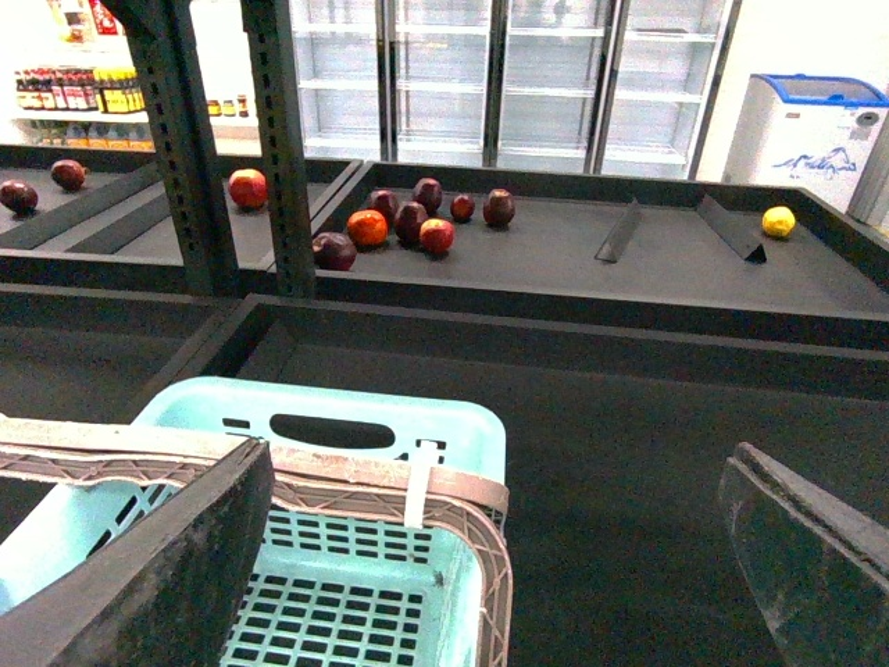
Query: How far would the fingers have to move in a straight line to touch the basket @ <364, 418>?
[A] 0.51 meters [B] 0.36 meters [C] 0.72 meters
Result: B
